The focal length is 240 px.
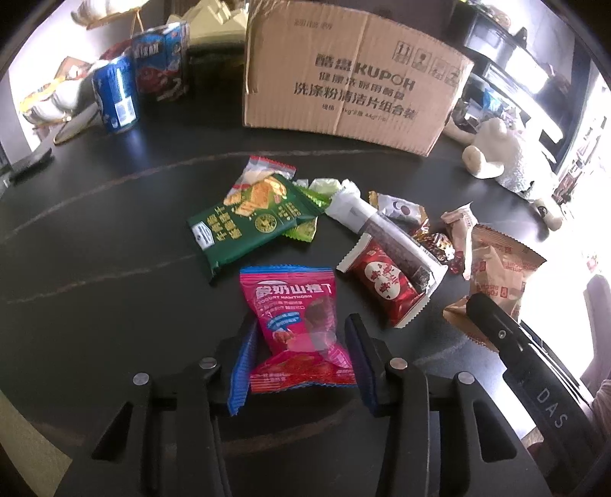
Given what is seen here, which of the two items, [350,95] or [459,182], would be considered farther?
[459,182]

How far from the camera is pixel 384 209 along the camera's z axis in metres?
0.187

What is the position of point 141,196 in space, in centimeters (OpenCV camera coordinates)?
(-14.4, -5.7, 16.8)

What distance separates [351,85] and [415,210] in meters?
0.137

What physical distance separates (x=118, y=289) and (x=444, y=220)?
0.894 ft

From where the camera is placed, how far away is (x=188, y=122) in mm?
233

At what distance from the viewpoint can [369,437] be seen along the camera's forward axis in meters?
0.107

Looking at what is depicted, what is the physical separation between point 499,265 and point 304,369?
13.8cm

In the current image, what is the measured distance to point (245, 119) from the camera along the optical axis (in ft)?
0.702

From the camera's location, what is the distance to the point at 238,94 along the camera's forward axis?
0.924 feet

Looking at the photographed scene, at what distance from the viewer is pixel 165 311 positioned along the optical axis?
12.7 centimetres

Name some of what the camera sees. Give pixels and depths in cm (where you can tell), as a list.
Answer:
- pink pack (294, 317): 10.9 cm
- box (354, 77): 17.0 cm
- bench (96, 237)

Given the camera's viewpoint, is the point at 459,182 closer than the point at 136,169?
No

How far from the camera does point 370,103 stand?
0.195m

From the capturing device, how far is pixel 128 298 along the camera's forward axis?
0.126 m

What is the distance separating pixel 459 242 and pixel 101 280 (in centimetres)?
29.8

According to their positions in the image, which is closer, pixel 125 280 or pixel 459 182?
pixel 125 280

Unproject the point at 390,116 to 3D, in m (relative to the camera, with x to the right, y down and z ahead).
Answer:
(0.096, -0.155, 0.208)
